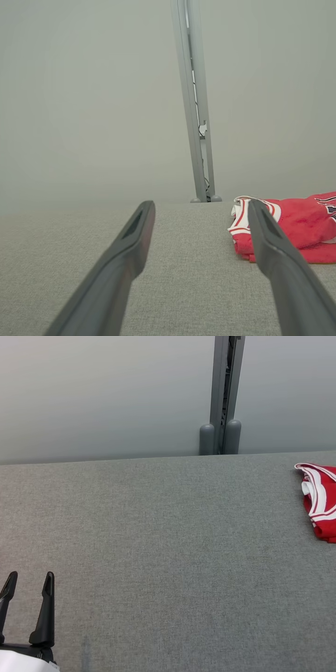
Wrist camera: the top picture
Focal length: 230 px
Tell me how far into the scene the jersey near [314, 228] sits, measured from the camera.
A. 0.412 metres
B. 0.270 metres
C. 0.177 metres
B.
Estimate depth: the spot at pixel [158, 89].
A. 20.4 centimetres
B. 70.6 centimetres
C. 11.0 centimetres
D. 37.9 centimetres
B.
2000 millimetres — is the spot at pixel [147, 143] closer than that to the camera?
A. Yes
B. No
A.
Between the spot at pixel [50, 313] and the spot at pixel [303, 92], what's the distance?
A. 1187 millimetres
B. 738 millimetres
B.
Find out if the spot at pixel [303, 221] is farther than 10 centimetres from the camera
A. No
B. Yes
B.
